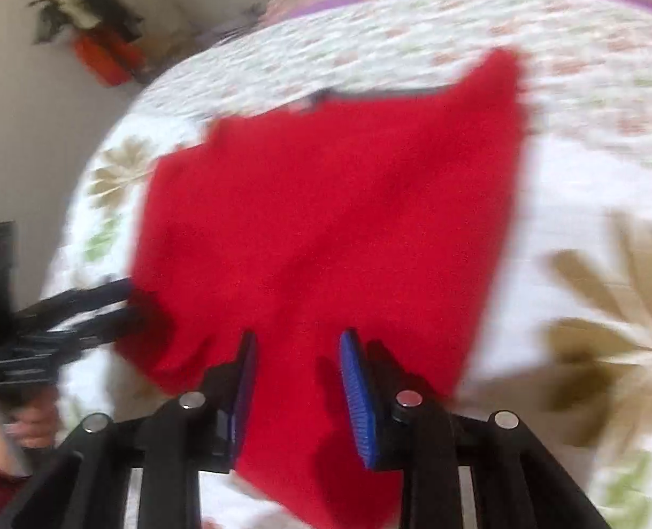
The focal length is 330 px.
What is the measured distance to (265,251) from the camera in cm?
24.6

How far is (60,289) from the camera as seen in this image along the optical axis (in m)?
0.399

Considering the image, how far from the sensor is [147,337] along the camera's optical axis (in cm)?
27.1

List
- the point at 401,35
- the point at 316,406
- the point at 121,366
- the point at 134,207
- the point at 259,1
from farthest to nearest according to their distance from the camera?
the point at 259,1 → the point at 134,207 → the point at 121,366 → the point at 401,35 → the point at 316,406

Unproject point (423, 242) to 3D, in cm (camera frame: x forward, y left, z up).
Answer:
(18.8, -5.8, 1.2)

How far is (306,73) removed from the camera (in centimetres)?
29.0

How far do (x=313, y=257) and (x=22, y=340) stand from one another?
20.2cm

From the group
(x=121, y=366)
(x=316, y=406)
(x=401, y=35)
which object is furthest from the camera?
(x=121, y=366)

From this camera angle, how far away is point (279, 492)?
6.86 inches

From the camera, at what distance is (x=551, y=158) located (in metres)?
0.162

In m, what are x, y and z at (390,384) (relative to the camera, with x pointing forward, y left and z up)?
(0.088, -0.019, -0.034)

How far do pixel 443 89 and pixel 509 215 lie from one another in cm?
11.0

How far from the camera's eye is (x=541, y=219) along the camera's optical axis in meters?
0.160

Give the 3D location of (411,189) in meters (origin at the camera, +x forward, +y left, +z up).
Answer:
(0.202, -0.055, 0.047)

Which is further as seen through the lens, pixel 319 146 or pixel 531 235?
pixel 319 146

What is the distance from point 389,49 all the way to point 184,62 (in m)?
0.449

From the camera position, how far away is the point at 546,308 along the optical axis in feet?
0.490

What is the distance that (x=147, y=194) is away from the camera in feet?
1.054

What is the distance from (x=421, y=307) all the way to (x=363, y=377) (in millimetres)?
96

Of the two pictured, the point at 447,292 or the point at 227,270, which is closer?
the point at 447,292

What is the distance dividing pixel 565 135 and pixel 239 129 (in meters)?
0.295

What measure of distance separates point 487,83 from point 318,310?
0.197m

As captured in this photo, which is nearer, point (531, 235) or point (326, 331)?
point (531, 235)
